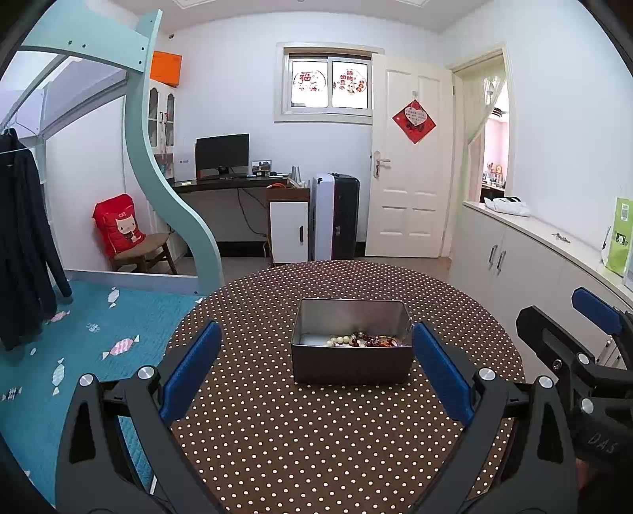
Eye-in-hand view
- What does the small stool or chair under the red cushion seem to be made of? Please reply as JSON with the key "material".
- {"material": "wood"}
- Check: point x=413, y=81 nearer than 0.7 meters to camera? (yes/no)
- no
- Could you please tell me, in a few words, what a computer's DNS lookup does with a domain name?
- Finds its IP address
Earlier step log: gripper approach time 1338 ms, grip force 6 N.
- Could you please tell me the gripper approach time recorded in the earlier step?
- 1338 ms
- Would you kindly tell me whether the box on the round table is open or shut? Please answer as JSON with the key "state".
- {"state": "open"}
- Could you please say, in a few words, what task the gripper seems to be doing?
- Handling beaded items in a box
